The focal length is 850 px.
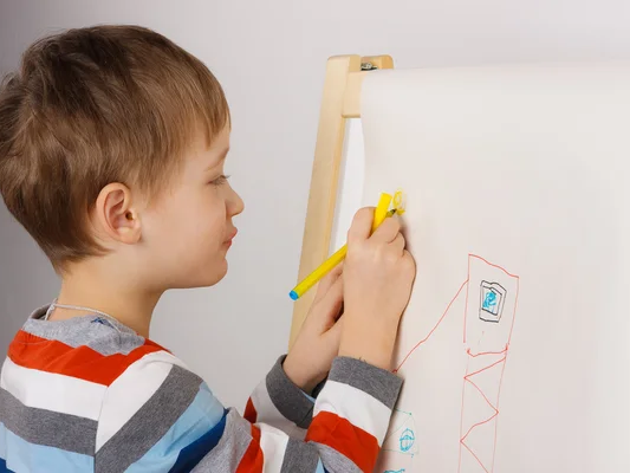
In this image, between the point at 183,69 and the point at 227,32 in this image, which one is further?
the point at 227,32

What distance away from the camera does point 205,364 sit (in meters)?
1.59

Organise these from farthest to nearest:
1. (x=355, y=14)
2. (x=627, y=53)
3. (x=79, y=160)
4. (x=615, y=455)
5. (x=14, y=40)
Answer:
(x=14, y=40) → (x=355, y=14) → (x=627, y=53) → (x=79, y=160) → (x=615, y=455)

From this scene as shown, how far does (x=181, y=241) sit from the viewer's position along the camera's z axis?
2.80ft

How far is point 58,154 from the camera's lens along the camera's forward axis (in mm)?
810

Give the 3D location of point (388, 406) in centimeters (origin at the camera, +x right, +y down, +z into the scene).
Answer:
(7, 16, 83)

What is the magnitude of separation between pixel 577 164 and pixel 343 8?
661 mm

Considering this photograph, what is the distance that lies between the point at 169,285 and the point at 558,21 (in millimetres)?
548

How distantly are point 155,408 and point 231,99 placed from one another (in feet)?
2.68

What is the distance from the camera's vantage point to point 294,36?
4.40ft

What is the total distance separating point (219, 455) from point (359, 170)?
15.0 inches

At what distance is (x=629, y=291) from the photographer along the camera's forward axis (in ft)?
2.12

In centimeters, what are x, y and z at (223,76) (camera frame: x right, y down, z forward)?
(-16, -27, 146)

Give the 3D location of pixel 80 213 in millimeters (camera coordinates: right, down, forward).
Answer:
(-228, -22, 831)

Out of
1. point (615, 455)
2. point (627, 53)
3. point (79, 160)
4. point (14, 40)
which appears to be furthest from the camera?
point (14, 40)

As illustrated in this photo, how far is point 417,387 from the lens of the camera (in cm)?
83

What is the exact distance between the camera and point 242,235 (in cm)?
148

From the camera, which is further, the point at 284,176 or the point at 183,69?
the point at 284,176

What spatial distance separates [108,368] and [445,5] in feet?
2.19

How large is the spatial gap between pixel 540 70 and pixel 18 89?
0.50 meters

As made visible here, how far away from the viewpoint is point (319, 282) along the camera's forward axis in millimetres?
962

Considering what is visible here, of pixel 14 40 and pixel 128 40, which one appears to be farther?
pixel 14 40

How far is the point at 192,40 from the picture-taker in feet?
4.90
